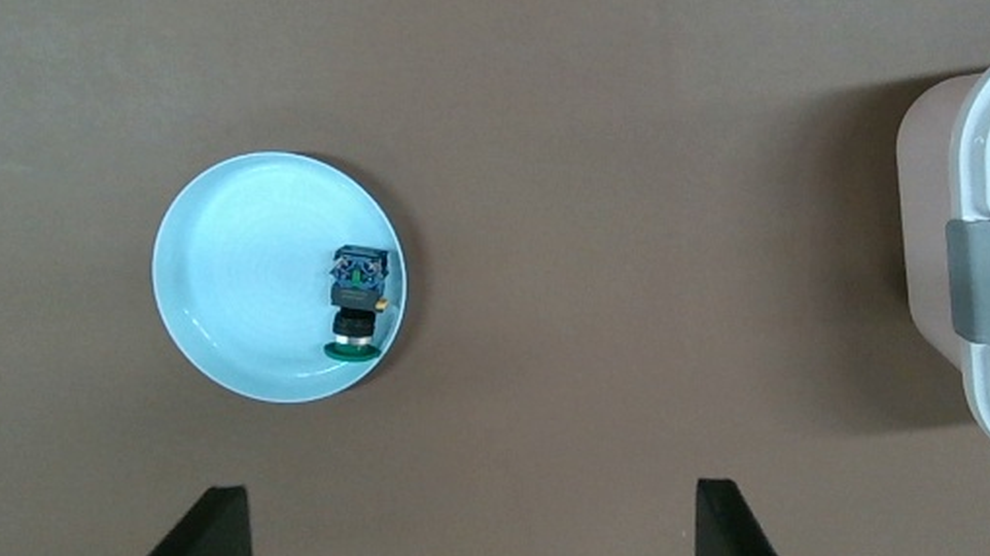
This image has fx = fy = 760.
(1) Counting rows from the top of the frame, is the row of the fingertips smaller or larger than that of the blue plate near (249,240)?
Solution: The row number is larger for the fingertips.
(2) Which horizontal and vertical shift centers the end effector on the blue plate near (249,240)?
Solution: Move 19.2 cm to the left and 0.7 cm up.
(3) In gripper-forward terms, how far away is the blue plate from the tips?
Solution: That'd be 38.7 cm.
